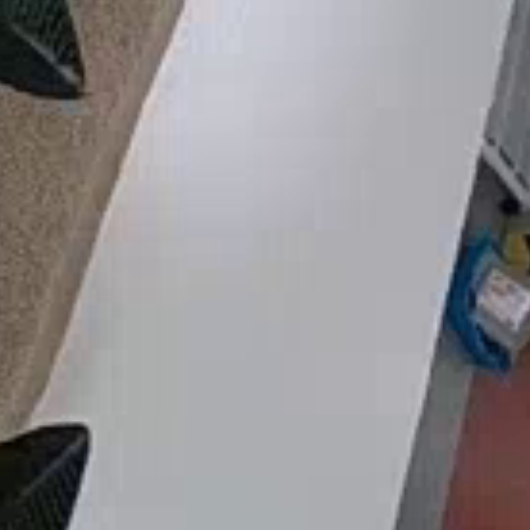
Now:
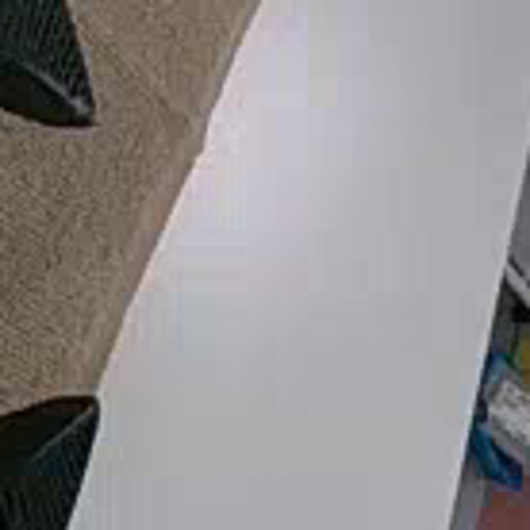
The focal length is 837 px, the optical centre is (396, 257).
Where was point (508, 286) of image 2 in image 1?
[498, 178]
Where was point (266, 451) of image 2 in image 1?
[267, 247]
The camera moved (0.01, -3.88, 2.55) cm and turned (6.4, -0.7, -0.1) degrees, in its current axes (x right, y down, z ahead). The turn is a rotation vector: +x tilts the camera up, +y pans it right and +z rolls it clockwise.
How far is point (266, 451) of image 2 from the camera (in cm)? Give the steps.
In image 1: (267, 247)
Lens distortion: small
Corrected for the turn = (267, 247) rotated by (-6.4, 0.7, 0.1) degrees = (277, 340)
Disparity in y = 340 − 451 = -111 px
Pixels from centre = 340 − 257 = 83 px
Depth = (focal length × move down − pixels from centre × move ahead) / disparity = (837 × (-3.88) − 83 × 2.55) / (-111) = (-3247.56 − 211.65) / (-111) = -3459.21 / (-111) = 31.2 cm
